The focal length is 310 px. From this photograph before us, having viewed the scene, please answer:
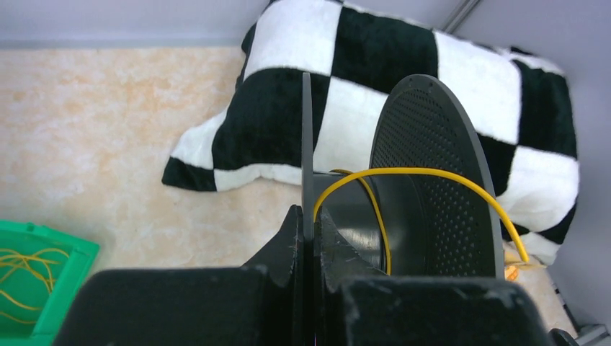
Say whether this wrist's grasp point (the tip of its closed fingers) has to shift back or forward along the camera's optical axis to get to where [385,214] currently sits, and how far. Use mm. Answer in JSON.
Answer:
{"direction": "forward", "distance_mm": 22}

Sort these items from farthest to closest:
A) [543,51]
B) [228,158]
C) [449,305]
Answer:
[543,51] → [228,158] → [449,305]

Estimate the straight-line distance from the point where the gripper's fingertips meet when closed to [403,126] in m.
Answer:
0.08

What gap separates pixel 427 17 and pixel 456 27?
0.09m

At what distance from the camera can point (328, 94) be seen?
41.3 cm

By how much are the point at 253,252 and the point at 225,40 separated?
0.42 meters

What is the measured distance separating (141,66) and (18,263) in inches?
13.67

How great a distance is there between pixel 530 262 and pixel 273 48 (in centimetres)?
62.2

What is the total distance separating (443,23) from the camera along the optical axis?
2.596 ft

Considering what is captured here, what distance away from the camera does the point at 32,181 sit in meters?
0.43

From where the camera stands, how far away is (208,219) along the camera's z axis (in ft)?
1.56

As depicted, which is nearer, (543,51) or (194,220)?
(194,220)

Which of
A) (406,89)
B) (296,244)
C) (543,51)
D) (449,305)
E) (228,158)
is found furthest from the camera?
(543,51)

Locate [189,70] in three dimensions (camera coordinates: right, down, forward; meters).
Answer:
(-0.223, -0.189, 0.569)

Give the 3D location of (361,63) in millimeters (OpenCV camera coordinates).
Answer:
(69, -150, 423)

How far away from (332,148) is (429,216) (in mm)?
296

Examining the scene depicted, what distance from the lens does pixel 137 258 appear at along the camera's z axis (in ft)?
1.41

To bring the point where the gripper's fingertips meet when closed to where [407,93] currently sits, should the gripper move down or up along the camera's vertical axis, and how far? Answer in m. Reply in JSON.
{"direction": "up", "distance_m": 0.065}

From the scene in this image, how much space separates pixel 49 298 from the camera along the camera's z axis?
351mm

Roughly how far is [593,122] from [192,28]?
76.5 cm

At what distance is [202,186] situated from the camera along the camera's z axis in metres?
0.47

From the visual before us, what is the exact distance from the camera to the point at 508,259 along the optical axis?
0.59m

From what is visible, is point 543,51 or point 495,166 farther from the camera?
point 543,51

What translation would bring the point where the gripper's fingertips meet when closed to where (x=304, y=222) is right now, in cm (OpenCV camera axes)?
(-0.2, -0.1, -3.4)

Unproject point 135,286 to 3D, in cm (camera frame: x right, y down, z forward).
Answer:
(-1.9, 1.2, 3.4)

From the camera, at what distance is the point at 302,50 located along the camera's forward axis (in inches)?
16.70

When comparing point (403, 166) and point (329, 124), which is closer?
point (403, 166)
